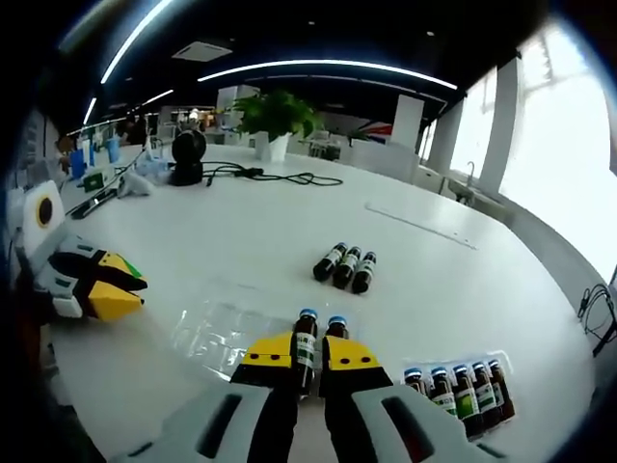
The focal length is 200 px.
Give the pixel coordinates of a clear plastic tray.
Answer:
[214, 334]

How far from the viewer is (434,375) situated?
11.1 cm

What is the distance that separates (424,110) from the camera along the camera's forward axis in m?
4.435

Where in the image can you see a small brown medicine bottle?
[307,340]

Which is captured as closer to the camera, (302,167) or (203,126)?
(302,167)

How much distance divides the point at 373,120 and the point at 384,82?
1.244m

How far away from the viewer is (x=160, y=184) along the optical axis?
0.410 meters

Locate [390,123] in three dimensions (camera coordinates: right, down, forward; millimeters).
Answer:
(2086, -3235, 4874)

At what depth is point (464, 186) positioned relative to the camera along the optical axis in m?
1.576

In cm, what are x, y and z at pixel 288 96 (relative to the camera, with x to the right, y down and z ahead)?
(-10.9, -54.0, 64.1)

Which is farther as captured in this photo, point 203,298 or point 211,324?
point 203,298

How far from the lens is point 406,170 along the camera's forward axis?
4.097 feet

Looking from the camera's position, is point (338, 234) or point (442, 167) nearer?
point (338, 234)

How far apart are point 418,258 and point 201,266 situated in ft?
1.022

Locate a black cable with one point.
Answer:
(260, 176)

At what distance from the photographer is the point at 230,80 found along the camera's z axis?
431.3 centimetres

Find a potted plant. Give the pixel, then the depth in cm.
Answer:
[275, 116], 66.3 cm

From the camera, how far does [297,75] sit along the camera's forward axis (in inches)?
168.21

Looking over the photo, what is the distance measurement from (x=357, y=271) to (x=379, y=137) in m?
5.929

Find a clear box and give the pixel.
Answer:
[504, 365]

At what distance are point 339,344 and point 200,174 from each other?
1.707 ft

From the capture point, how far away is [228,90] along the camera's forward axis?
166.08 inches
